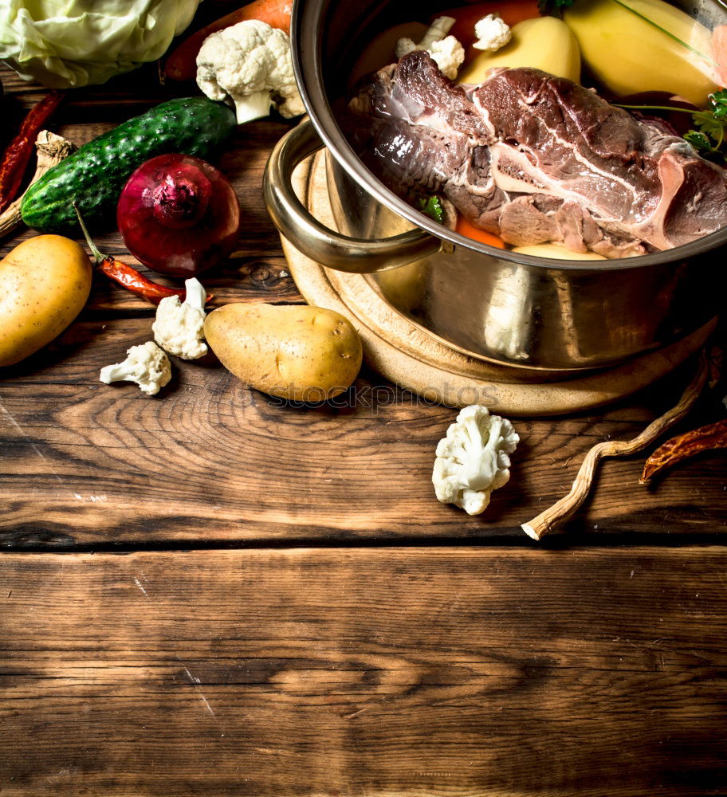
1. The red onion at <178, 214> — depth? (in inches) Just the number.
23.6
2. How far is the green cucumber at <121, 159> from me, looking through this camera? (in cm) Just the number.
63.4
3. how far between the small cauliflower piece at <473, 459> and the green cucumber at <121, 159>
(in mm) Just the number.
263
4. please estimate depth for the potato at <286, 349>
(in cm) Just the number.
58.2
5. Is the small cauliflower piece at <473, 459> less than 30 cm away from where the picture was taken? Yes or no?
no
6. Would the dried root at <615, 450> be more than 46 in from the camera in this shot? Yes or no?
no
